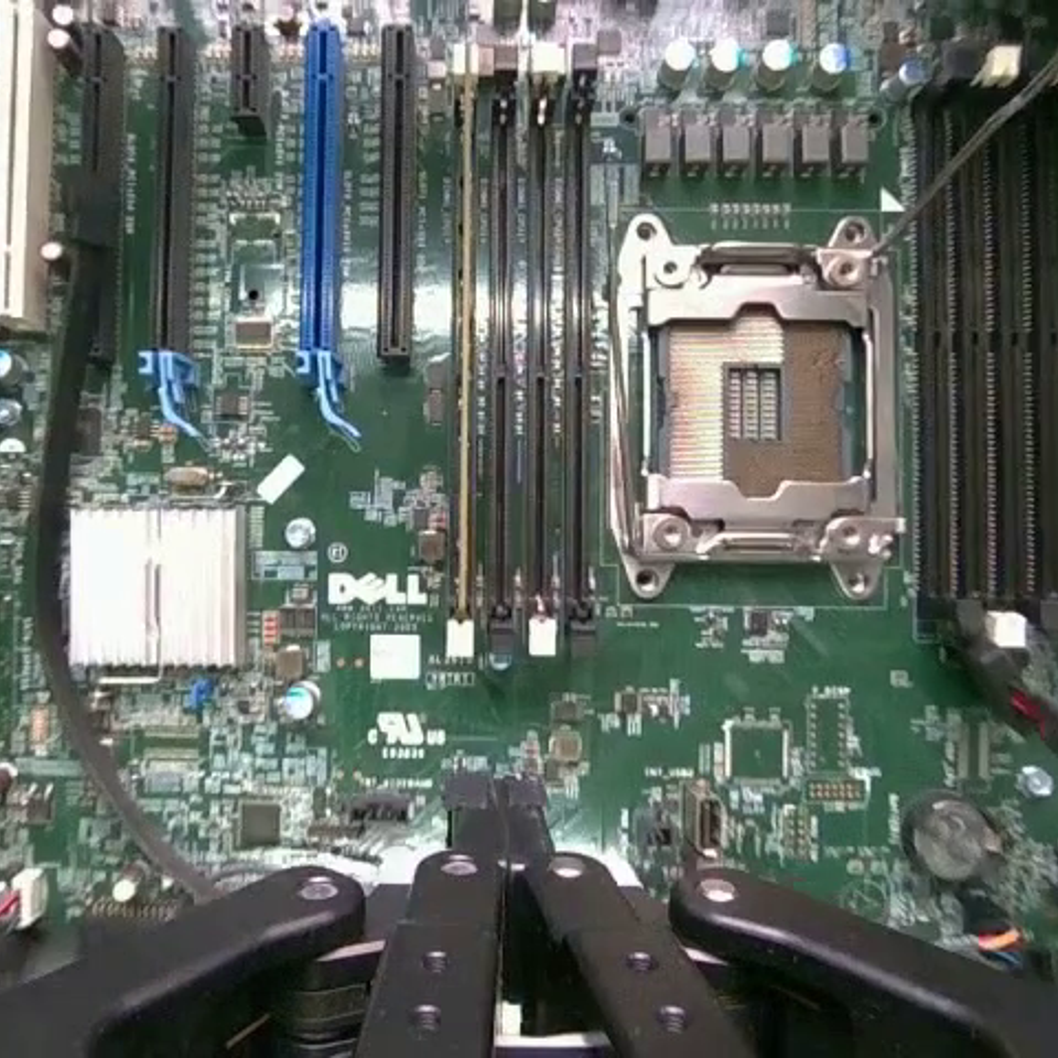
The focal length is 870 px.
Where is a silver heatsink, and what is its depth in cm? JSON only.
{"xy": [155, 574], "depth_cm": 23.1}
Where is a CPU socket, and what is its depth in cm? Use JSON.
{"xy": [752, 395], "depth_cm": 23.4}
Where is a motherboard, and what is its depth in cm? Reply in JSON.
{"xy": [532, 430], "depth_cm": 23.4}
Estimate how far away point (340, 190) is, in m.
0.24
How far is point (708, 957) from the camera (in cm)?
9.7
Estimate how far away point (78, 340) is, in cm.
22.9
